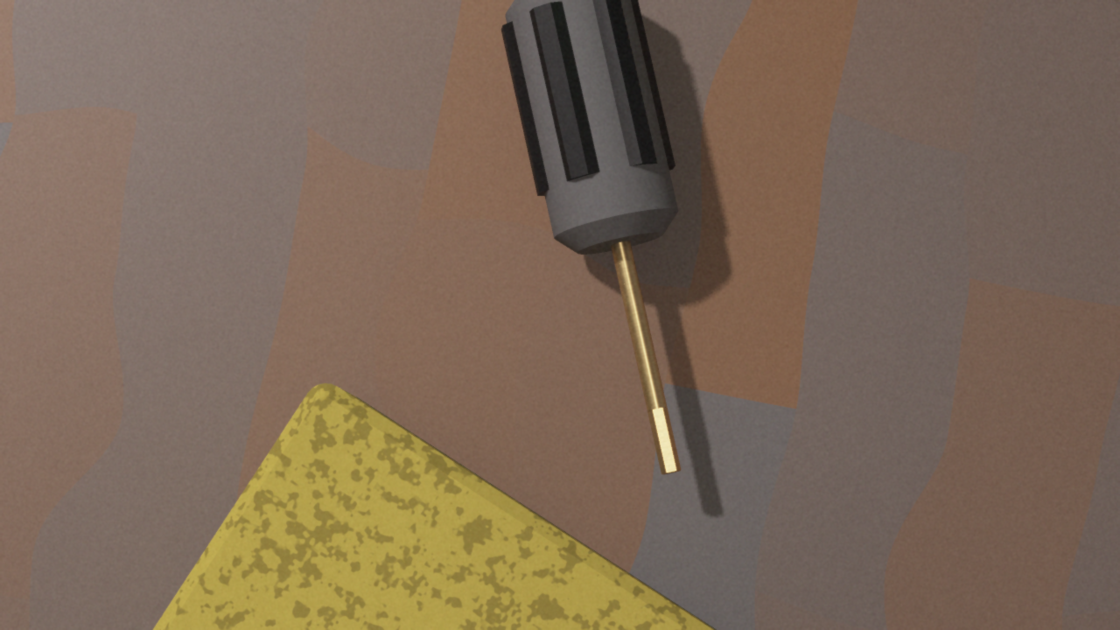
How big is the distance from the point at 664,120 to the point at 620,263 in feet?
0.08

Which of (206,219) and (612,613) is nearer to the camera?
(612,613)

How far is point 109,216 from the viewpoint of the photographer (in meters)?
0.35

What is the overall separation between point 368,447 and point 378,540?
0.01m

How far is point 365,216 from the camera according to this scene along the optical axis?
0.35m

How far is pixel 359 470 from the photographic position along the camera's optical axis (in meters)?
0.31

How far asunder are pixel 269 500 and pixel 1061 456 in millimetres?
124

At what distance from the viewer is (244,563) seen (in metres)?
0.31

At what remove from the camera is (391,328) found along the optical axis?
0.35 m

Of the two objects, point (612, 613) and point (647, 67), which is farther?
point (647, 67)

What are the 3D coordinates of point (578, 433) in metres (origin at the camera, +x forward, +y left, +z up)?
(0.344, -0.003, -0.019)

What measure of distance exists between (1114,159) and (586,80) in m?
0.09

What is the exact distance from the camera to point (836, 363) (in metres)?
0.34

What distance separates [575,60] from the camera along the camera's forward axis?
0.33 m

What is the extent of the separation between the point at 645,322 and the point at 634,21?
4.7cm

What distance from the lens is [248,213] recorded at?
1.143 feet

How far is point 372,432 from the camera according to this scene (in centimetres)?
31.3

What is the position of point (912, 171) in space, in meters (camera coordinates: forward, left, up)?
(0.347, -0.056, 0.023)

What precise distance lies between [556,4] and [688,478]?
77mm

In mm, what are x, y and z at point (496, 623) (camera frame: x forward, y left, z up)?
(310, 9, -44)
